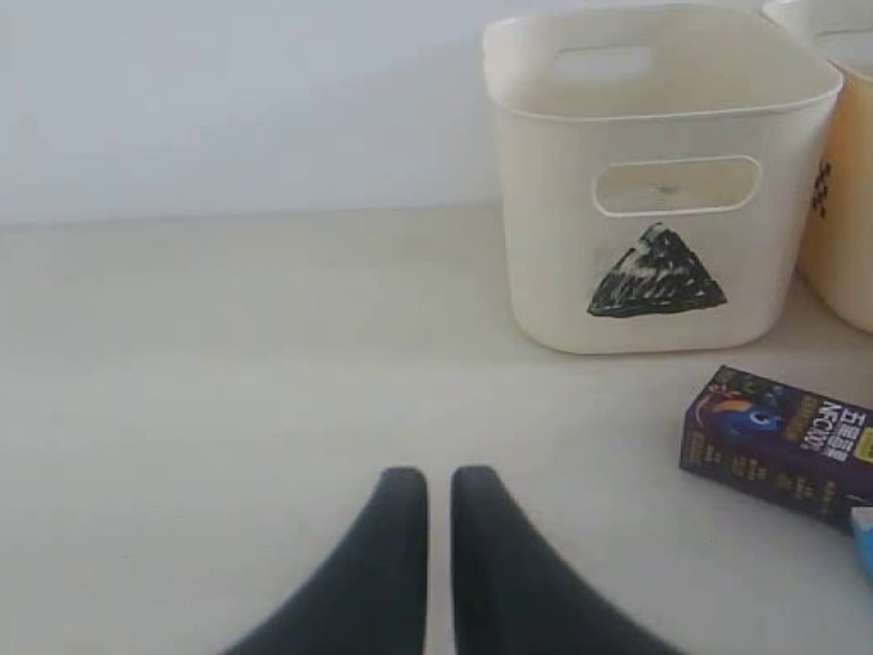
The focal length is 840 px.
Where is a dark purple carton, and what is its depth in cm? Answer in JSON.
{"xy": [817, 455], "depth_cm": 35.7}
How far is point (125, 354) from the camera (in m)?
0.53
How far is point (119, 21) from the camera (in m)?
0.64
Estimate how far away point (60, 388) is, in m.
0.51
